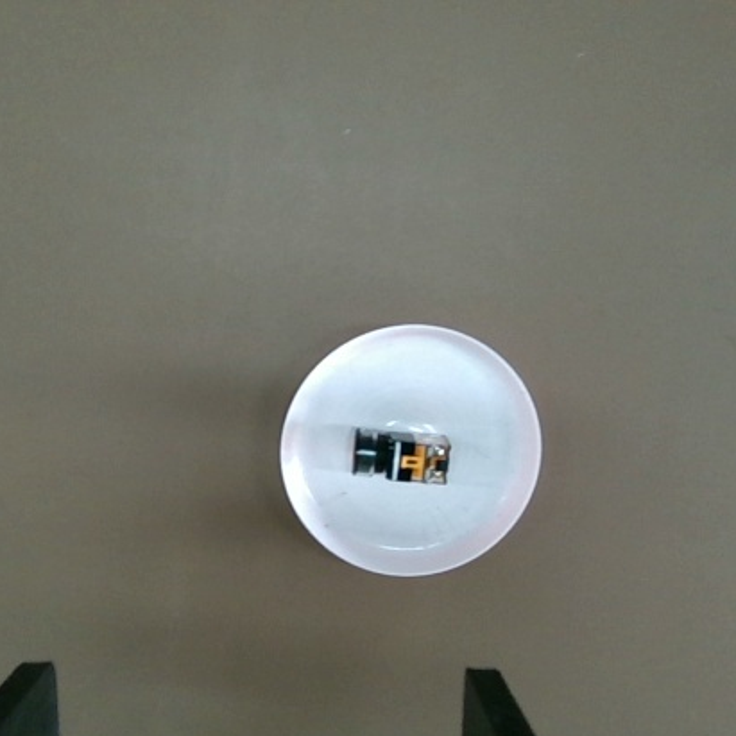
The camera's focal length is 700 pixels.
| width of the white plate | 0.185 m |
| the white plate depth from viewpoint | 0.495 m |
